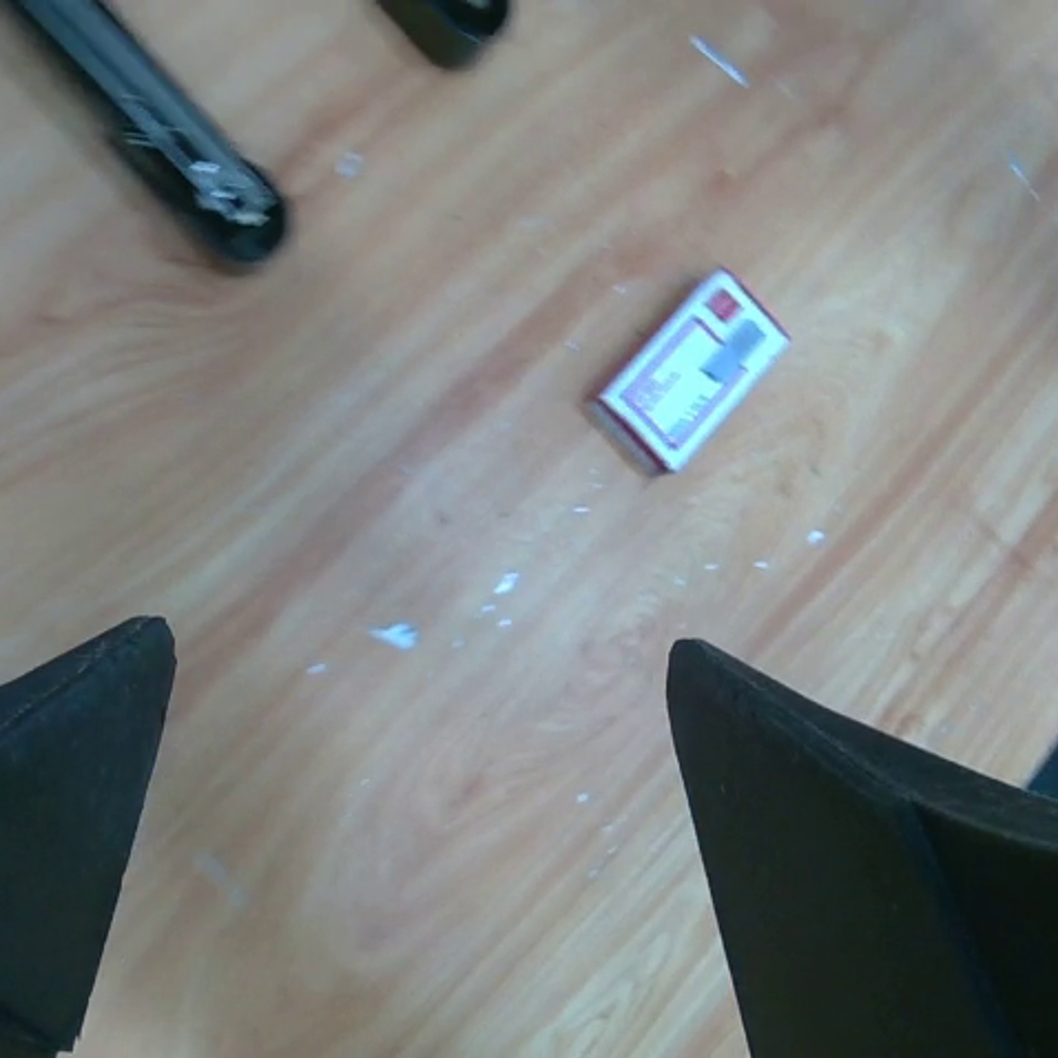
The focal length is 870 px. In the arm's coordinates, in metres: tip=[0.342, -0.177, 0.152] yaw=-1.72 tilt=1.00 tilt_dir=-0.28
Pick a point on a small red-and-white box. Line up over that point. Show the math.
Small red-and-white box: at (693, 370)
Spot straight below the gripper: (334, 642)
Offset right in the picture: about 0.121 m
Offset up in the picture: about 0.097 m
Picture right, in the arm's axes = (cos(yaw), sin(yaw)) = (cos(-1.72), sin(-1.72)) = (-0.149, -0.989)
Picture up, in the arm's axes = (-sin(yaw), cos(yaw)) = (0.989, -0.149)
Move = offset right * picture right + offset up * picture up = 0.121 * (-0.149, -0.989) + 0.097 * (0.989, -0.149) = (0.078, -0.134) m
Target = tip + move = (0.342, -0.177) + (0.078, -0.134) = (0.420, -0.311) m
Length of the move = sqrt(0.078^2 + (-0.134)^2) = 0.155 m
Lined up to begin with (within 0.02 m)? 0.155 >= 0.02, so no
